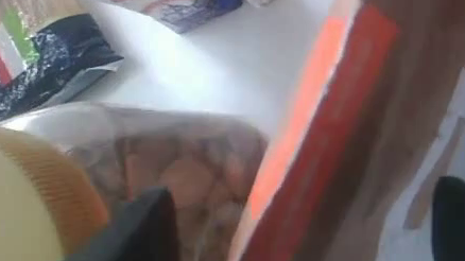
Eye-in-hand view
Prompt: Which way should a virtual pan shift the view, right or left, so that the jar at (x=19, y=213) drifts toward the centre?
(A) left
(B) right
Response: (A)

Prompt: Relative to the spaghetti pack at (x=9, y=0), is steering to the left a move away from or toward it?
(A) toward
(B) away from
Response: (A)

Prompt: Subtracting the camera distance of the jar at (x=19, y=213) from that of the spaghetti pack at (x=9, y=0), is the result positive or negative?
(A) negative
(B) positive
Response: (B)

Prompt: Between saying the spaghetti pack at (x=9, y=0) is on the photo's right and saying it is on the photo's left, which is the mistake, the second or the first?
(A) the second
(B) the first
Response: (B)

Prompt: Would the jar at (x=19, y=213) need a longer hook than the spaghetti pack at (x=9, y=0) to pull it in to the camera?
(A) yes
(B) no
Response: (B)

